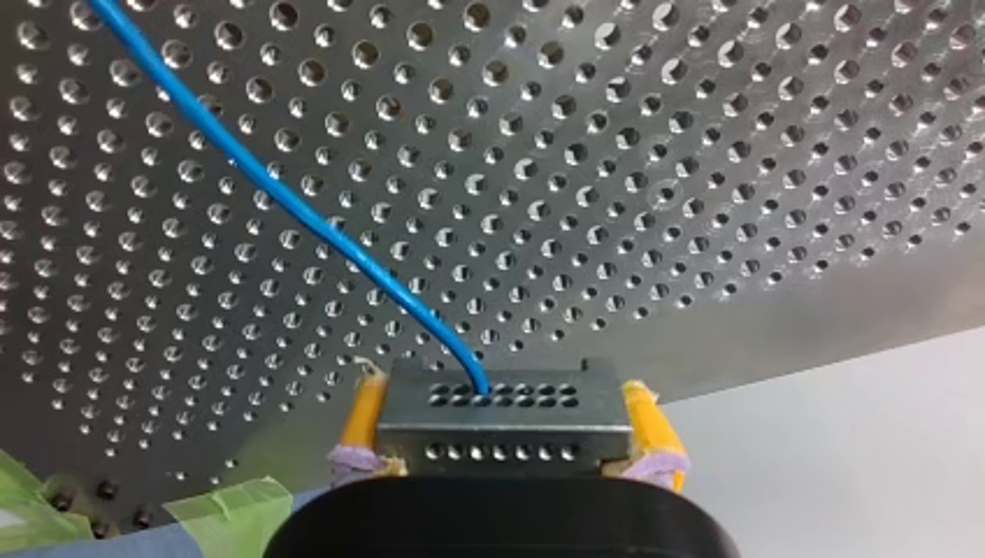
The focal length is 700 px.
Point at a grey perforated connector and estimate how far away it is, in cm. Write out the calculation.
Position in the image: (498, 440)
Opposite edges: (377, 422), (628, 419)
Size in pixels = √((628 - 377)² + (422 - 419)²) = 251 px
True size ≈ 4.1 cm
Depth = focal length · true size / size in pixels = 700 · 4.1 / 251 = 11.4 cm
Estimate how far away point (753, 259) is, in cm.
30.6
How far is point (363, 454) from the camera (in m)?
0.114
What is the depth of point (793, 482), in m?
0.523
